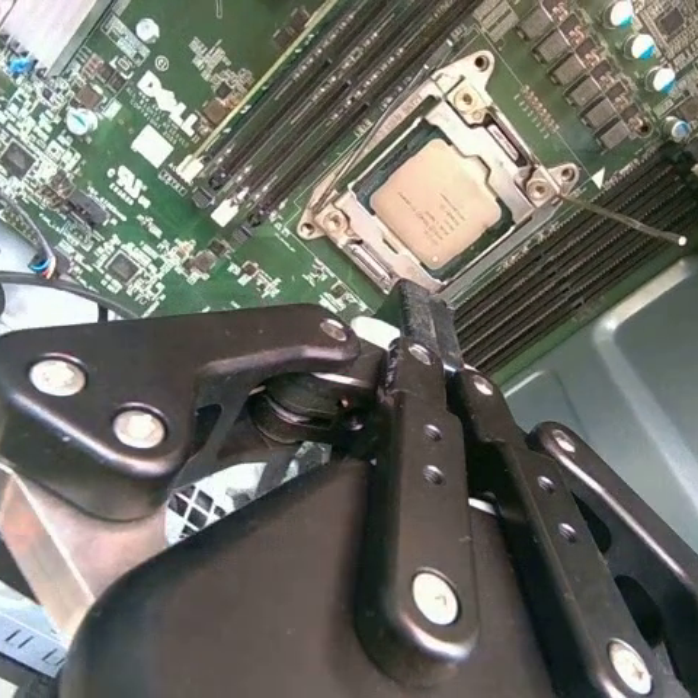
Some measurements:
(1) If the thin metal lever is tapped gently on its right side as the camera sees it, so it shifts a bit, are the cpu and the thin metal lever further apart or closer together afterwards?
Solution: closer together
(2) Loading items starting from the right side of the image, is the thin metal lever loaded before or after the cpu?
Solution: before
